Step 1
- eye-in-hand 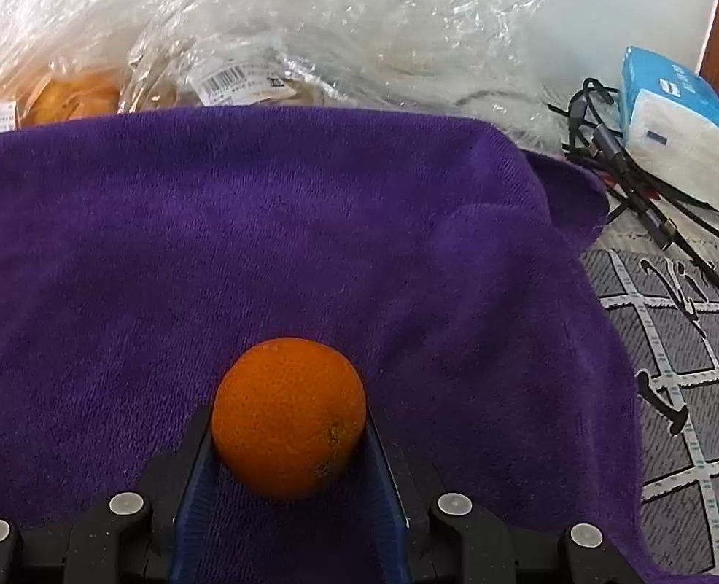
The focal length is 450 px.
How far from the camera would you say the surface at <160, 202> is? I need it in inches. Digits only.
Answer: 7.5
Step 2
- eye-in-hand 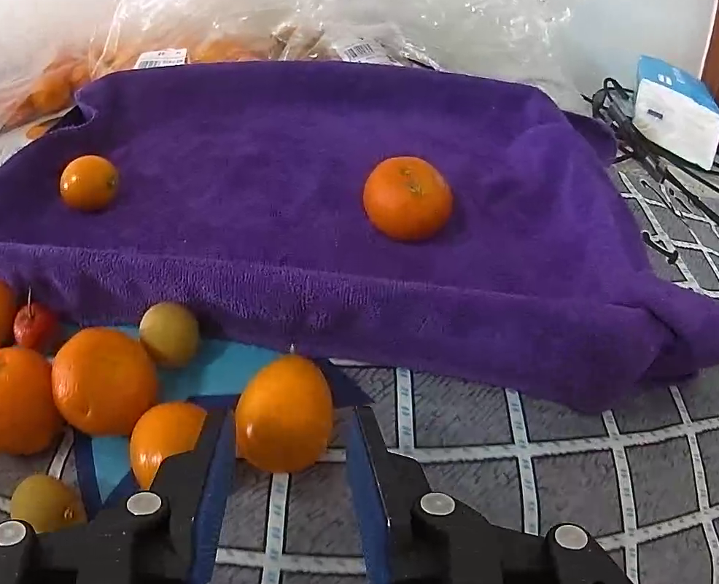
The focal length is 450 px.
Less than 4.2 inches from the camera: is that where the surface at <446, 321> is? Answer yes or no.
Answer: no
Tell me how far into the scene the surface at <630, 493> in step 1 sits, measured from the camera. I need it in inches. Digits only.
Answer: 4.1
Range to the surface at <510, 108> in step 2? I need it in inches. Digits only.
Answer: 11.1
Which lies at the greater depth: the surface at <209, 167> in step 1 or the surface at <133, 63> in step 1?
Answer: surface at <133, 63> in step 1
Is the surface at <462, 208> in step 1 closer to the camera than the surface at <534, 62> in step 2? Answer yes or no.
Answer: yes
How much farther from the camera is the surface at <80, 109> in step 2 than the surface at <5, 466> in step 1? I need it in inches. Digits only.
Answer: 5.8
